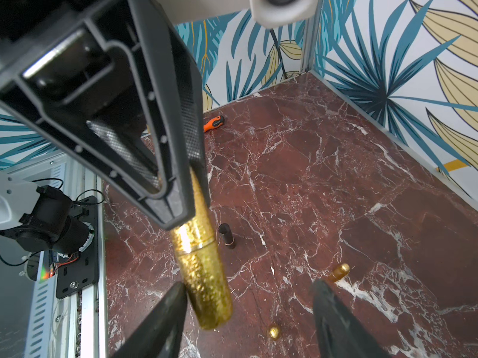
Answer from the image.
Along its own axes, the gripper should go toward the glittery gold lipstick tube by 24 millimeters to the left and 27 millimeters up.
Projected onto the approach axis, the distance from the fingertips to the glittery gold lipstick tube comes to 5 millimeters.
